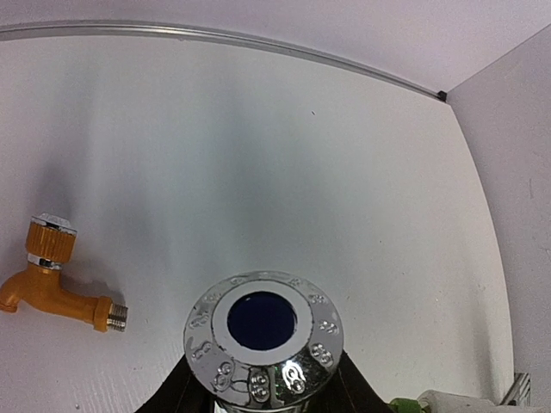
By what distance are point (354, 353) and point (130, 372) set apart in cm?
22.4

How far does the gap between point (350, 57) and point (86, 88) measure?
0.43 m

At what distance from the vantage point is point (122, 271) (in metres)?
0.21

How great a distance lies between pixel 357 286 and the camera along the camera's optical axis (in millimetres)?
308

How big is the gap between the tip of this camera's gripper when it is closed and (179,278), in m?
0.16

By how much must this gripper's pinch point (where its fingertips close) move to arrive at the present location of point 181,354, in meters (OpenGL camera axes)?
(-0.071, -0.074, -0.116)

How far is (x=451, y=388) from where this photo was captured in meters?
0.33

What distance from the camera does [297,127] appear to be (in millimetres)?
342

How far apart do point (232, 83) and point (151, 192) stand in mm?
162

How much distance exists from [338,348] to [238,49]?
0.37 metres

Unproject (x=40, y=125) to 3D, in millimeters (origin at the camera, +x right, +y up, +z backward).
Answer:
(-212, 71, -210)

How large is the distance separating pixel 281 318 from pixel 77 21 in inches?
15.92

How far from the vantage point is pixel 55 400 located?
0.491ft

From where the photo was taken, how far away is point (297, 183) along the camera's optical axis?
315 mm

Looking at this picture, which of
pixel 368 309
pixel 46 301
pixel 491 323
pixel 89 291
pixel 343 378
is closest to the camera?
pixel 343 378

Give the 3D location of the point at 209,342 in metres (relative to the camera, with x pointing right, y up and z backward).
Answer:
(-0.014, -0.033, -0.063)

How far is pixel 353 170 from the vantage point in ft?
1.18

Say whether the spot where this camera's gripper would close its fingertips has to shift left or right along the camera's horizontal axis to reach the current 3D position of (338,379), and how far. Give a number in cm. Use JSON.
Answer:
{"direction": "right", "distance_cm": 1.8}

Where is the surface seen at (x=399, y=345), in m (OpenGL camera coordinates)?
(0.164, -0.180, -0.310)

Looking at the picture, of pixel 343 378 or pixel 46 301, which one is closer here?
pixel 343 378

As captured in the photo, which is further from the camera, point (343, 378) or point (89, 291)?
point (89, 291)

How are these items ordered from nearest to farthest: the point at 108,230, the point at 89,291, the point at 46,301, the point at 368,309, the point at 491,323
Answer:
1. the point at 46,301
2. the point at 89,291
3. the point at 108,230
4. the point at 368,309
5. the point at 491,323

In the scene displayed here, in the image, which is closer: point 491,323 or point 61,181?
point 61,181

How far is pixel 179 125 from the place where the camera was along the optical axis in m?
0.27

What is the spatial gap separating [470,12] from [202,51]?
1.550 ft

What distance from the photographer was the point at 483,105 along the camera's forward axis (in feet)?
1.79

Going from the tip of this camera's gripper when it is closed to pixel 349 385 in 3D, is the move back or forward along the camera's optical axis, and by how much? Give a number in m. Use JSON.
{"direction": "back", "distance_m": 0.030}
